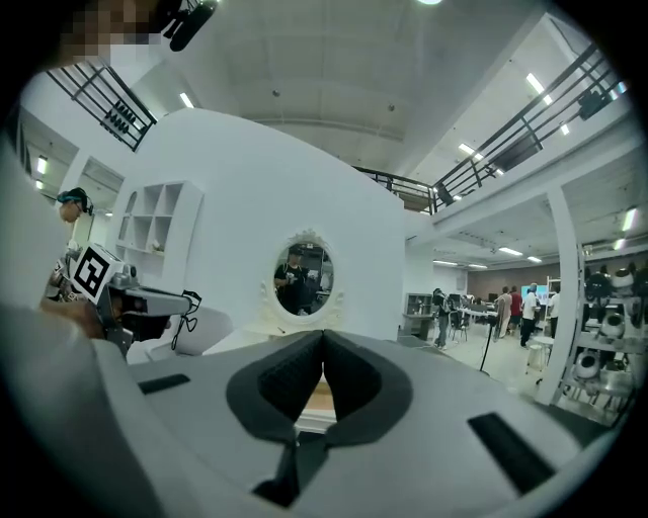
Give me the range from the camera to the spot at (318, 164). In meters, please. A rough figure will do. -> 1.3
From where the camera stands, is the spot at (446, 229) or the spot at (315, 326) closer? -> spot at (315, 326)
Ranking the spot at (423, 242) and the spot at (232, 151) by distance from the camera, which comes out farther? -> spot at (423, 242)
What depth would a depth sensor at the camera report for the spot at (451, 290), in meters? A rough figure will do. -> 4.6
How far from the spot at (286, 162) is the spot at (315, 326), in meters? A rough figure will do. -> 1.4
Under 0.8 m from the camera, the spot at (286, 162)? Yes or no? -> no
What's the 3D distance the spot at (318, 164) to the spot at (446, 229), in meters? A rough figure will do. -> 2.9
